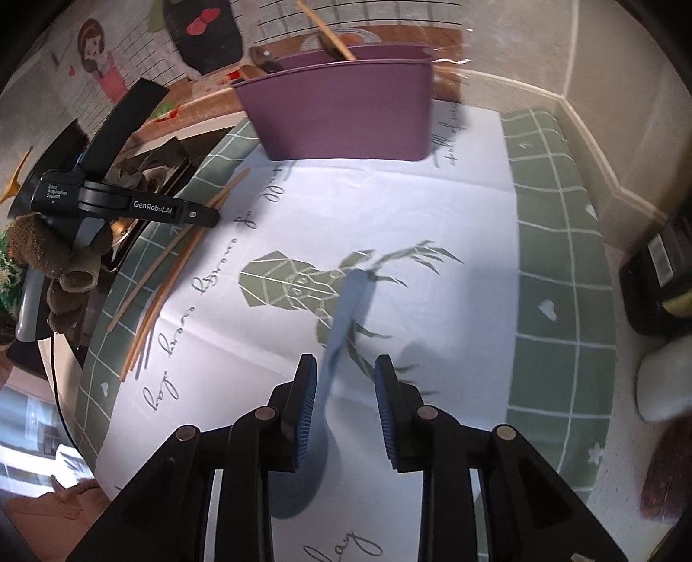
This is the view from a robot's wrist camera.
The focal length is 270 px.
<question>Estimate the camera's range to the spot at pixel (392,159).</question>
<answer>about 22.9cm</answer>
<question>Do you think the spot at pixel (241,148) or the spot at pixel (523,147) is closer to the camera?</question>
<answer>the spot at pixel (523,147)</answer>
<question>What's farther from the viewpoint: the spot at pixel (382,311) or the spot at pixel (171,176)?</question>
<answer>the spot at pixel (171,176)</answer>
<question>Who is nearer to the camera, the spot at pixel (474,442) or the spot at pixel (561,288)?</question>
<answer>the spot at pixel (474,442)</answer>
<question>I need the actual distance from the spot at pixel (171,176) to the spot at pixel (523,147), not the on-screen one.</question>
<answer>about 44.7cm</answer>
